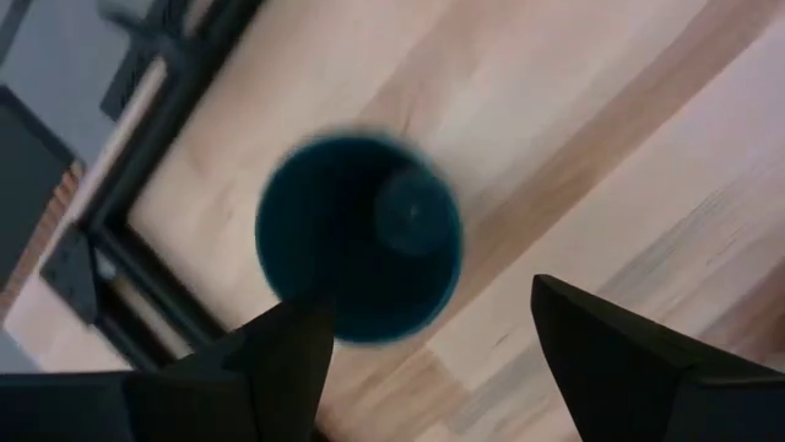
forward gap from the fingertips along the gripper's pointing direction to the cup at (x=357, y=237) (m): 0.12
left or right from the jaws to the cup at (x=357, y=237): left
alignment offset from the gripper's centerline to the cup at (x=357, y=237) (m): left 0.03 / down 0.03
